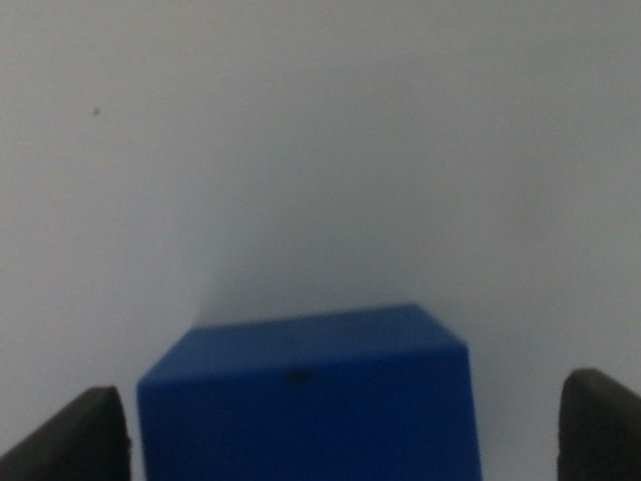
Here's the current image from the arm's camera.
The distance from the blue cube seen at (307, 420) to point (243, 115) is eighty-one millimetres.
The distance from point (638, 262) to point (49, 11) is one hundred fifty-four millimetres.
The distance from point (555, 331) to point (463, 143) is fifty-two millimetres.
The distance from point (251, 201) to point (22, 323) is sixty-one millimetres.
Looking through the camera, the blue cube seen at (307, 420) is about one hundred twenty millimetres away.
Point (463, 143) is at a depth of one hundred seventy-six millimetres.
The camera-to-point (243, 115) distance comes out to one hundred seventy-one millimetres.
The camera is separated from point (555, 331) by one hundred seventy-four millimetres.
